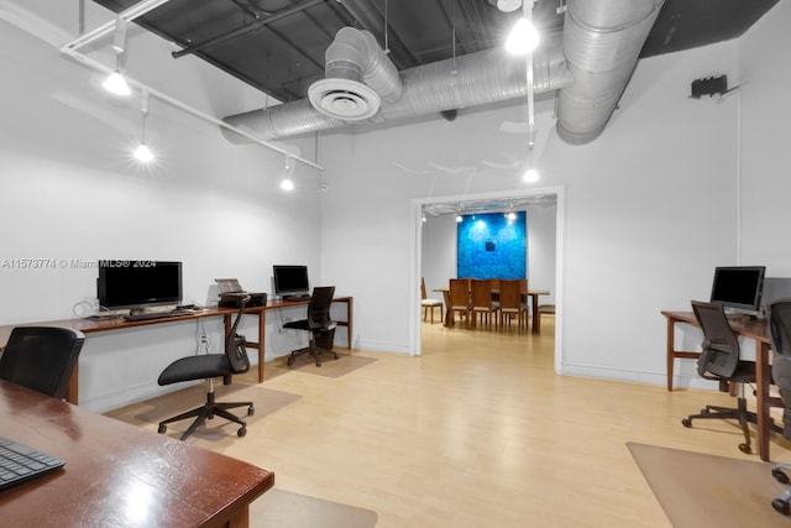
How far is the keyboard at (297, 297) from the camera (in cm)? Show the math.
Edge pixels: (282, 297), (310, 296)
Actual span ≈ 38.2 cm
Span in the image = √((310 - 282)² + (297 - 296)²) = 28 px
Focal length ≈ 350 px
Depth = focal length × actual span / span in the image = 350 × 38.2 / 28 = 477.5 cm
